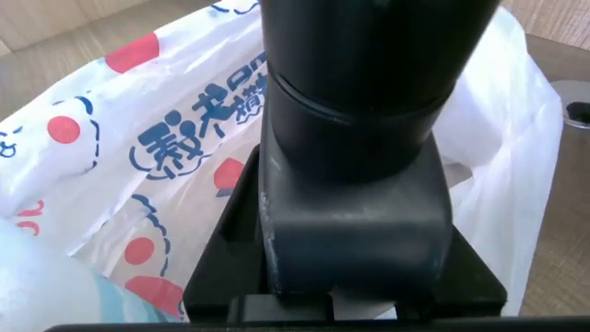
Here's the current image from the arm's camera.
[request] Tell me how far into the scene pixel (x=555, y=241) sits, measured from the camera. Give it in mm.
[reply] ~175 mm
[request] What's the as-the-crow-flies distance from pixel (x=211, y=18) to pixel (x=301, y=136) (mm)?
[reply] ~129 mm
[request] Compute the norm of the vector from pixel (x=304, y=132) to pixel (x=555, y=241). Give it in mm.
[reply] ~197 mm
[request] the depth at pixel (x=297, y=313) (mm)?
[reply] ~65 mm
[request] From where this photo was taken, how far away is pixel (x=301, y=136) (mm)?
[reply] ~61 mm
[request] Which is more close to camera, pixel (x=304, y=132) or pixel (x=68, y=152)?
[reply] Pixel (x=304, y=132)
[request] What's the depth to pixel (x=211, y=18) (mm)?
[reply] ~159 mm
